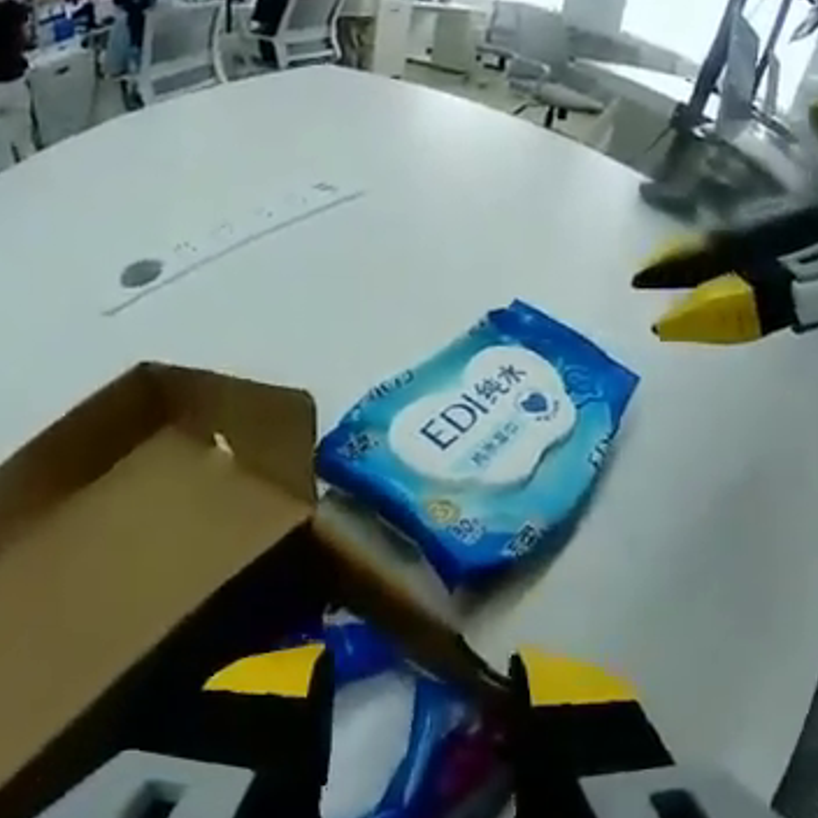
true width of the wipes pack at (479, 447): 0.115 m
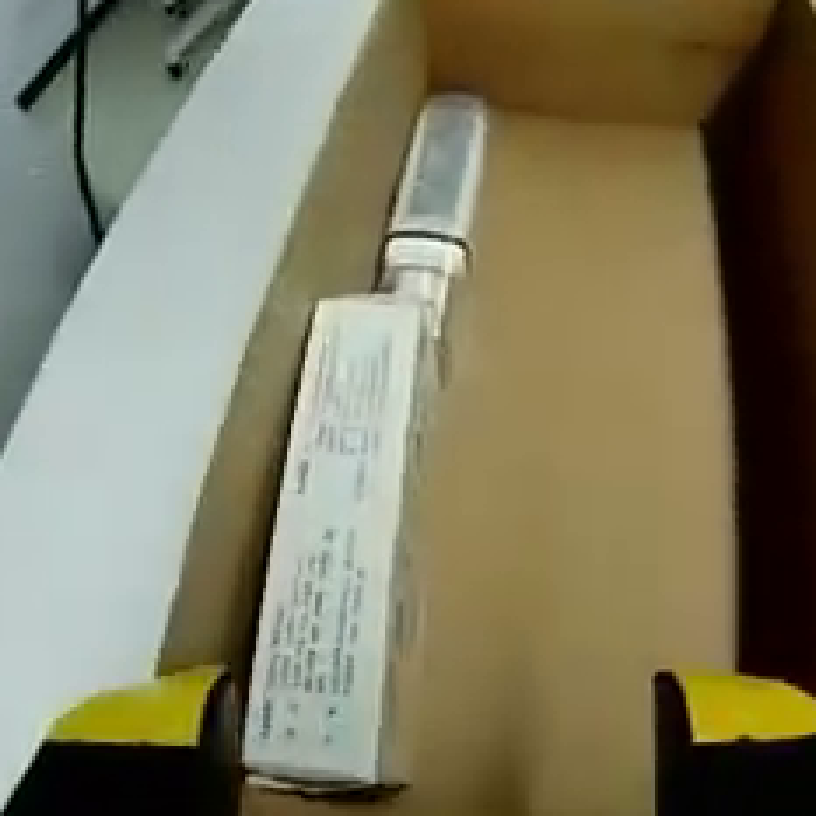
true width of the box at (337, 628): 0.029 m
